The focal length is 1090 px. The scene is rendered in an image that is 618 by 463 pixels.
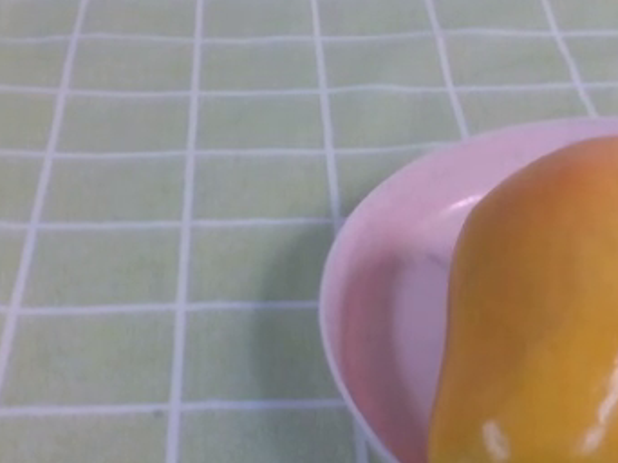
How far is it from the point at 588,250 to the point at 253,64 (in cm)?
22.3

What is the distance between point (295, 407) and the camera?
29.2cm

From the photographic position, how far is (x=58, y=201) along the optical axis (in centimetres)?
36.7

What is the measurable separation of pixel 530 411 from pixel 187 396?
10.7 centimetres

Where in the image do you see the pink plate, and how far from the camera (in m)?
(376,297), 0.318 m

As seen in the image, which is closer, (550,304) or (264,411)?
(550,304)

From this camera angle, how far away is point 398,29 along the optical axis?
46.1 cm

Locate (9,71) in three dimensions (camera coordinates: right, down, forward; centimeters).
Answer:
(-11.7, -6.2, 43.4)

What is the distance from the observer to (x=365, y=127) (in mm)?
404

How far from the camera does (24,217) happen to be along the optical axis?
360 mm

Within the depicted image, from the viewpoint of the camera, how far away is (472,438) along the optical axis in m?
0.23

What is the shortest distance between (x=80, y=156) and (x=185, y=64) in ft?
0.24

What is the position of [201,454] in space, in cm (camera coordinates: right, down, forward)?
(-2.8, 5.8, 27.9)

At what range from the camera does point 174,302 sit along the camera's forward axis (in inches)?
12.87

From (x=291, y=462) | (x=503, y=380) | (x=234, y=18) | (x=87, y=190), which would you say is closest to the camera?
(x=503, y=380)

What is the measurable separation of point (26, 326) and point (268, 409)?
7.9 cm

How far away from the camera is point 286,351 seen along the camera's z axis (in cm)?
31.0

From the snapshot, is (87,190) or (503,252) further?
(87,190)

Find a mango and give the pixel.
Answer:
(584, 324)
